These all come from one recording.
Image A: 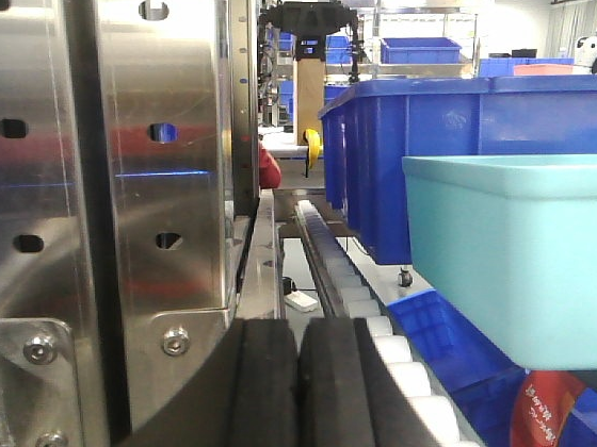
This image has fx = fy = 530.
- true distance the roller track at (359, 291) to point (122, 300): 30.1 cm.
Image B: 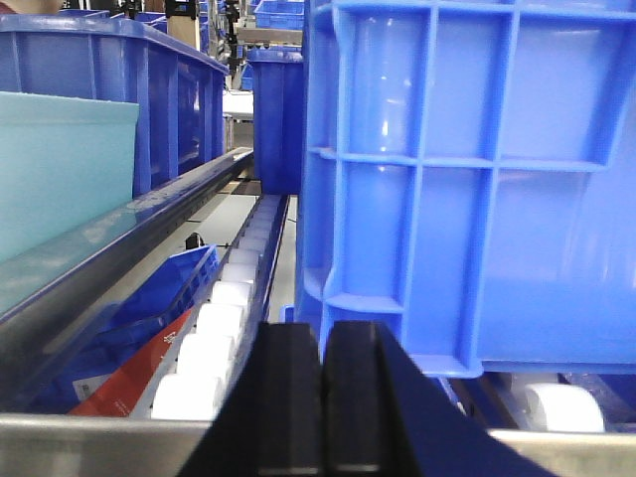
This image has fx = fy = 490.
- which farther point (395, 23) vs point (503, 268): Point (503, 268).
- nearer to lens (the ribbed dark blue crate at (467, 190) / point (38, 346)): The ribbed dark blue crate at (467, 190).
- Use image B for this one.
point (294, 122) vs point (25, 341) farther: Point (294, 122).
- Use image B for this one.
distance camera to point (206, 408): 21.8 cm.
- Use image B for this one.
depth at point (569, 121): 19.1 cm.
